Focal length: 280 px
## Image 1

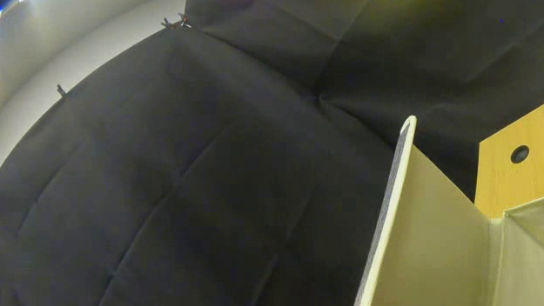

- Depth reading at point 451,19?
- It's about 549 mm away.
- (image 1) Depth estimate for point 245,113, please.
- Around 942 mm.
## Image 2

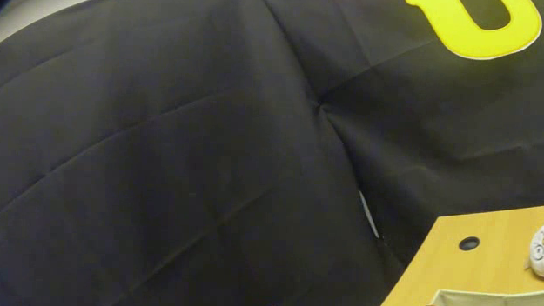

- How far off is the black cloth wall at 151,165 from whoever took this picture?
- Its depth is about 739 mm.
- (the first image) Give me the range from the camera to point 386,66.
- I'd say 783 mm.
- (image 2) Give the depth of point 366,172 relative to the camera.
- About 997 mm.
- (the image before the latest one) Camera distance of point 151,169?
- About 801 mm from the camera.
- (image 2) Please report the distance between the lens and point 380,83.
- 828 mm, roughly.
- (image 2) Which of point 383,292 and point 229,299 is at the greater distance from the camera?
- The farther one is point 383,292.
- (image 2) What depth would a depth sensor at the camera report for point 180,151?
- Roughly 785 mm.
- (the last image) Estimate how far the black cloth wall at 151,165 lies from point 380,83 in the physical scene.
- 721 mm
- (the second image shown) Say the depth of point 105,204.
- Somewhere near 650 mm.
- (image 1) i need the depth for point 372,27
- 712 mm or so.
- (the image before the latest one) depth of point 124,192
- About 752 mm.
